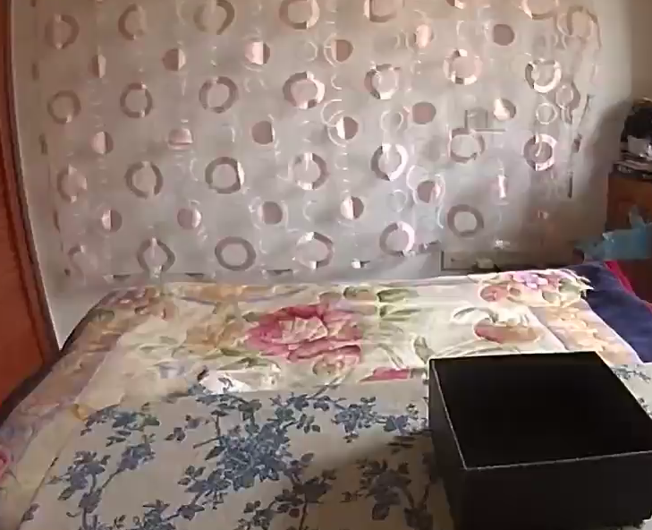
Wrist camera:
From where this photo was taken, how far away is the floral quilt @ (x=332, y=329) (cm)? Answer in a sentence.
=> The floral quilt @ (x=332, y=329) sits 127.8 cm from the camera.
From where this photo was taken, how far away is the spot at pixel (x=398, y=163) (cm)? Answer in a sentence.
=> The spot at pixel (x=398, y=163) sits 216.7 cm from the camera.
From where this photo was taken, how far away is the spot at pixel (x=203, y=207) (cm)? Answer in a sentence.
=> The spot at pixel (x=203, y=207) sits 217.4 cm from the camera.
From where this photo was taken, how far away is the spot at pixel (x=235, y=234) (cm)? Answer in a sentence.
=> The spot at pixel (x=235, y=234) sits 221.2 cm from the camera.
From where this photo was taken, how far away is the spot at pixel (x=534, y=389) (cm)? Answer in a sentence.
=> The spot at pixel (x=534, y=389) sits 37.4 cm from the camera.
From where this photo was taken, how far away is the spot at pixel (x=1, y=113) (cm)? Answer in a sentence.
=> The spot at pixel (x=1, y=113) sits 110.7 cm from the camera.
